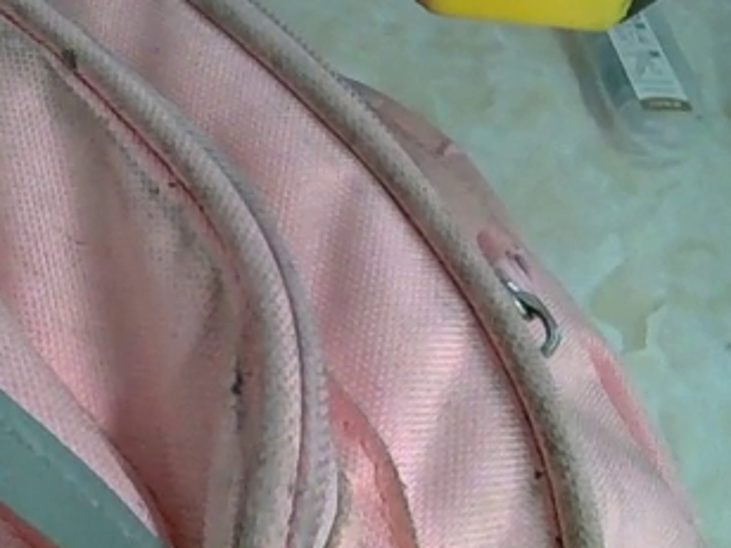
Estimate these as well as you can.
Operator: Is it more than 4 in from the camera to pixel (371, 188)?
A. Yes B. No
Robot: A. Yes
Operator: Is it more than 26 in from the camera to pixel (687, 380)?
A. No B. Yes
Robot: A. No
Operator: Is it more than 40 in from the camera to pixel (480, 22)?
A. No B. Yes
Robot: A. No
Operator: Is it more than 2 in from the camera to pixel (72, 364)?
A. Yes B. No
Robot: A. Yes
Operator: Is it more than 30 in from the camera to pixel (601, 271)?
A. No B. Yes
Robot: A. No
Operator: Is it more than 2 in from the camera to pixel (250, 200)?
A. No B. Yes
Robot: B. Yes
